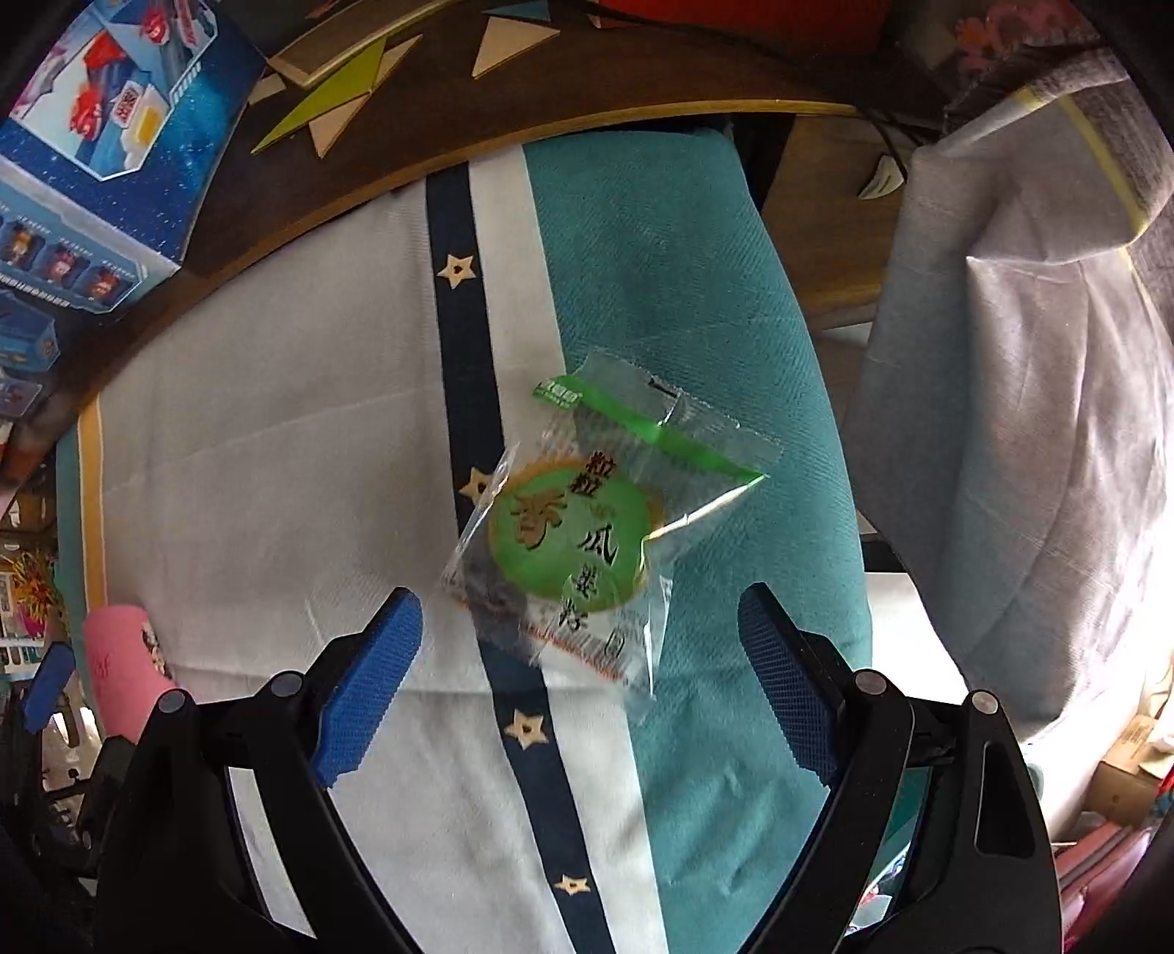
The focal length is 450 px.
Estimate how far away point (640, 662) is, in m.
0.121
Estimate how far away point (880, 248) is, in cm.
31.2
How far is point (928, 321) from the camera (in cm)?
20.5
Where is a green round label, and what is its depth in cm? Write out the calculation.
Location: (569, 528)
Endpoints: (494, 558), (651, 518)
Apparent size = sqrt((651 - 494)**2 + (558 - 518)**2) = 162 px
Actual size ~ 4.8 cm
Depth = focal length * actual size / apparent size = 450 * 4.8 / 162 = 13.3 cm
